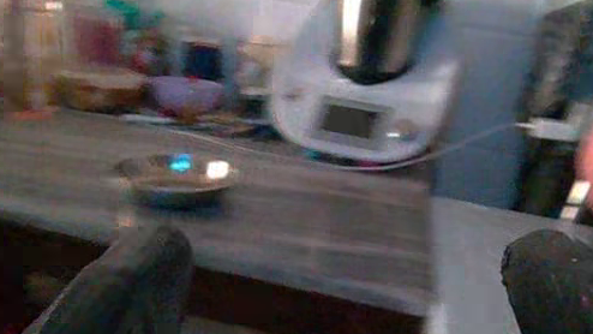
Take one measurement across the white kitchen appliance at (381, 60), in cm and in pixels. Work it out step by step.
Actual span ≈ 28.9 cm
Endpoints: (299, 33), (457, 86)
Apparent span = sqrt((457 - 299)^2 + (86 - 33)^2) = 167 px
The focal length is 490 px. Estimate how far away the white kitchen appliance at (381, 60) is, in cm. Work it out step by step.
Distance from the camera = focal length * actual span / apparent span = 490 * 28.9 / 167 = 84.8 cm
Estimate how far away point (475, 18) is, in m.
0.905
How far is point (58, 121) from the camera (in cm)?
79.2
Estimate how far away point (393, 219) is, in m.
0.576
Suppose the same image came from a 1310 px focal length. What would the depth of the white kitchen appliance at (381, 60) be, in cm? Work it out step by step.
Distance from the camera = focal length * actual span / apparent span = 1310 * 28.9 / 167 = 226.7 cm
